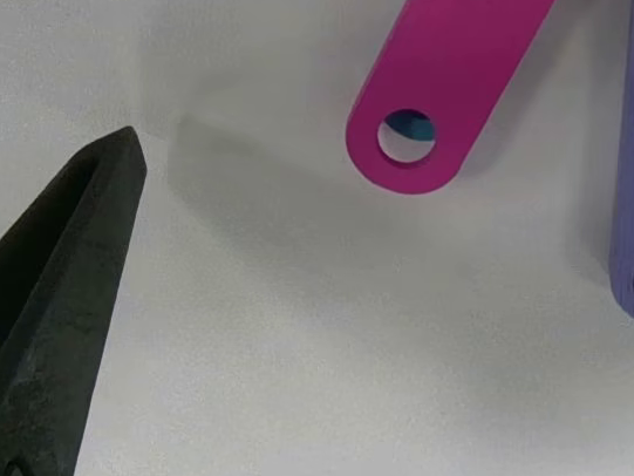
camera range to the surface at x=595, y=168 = 5 in.
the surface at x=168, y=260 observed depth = 6 in.
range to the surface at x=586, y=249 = 5 in.
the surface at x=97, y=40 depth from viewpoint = 5 in.
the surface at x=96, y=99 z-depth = 5 in.
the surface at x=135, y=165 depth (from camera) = 5 in.
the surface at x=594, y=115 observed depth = 5 in.
